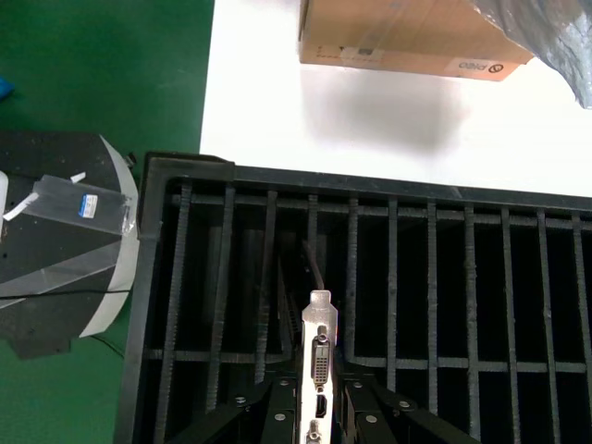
farther from camera: the spot at pixel (34,214) than the spot at pixel (250,228)?
Yes
Find the distance between the spot at pixel (44,271) and the camera. Measure in centimetres. Number only.
82.5
Find which of the spot at pixel (118,363) and the spot at pixel (297,149) lies farther from the camera.
spot at pixel (118,363)
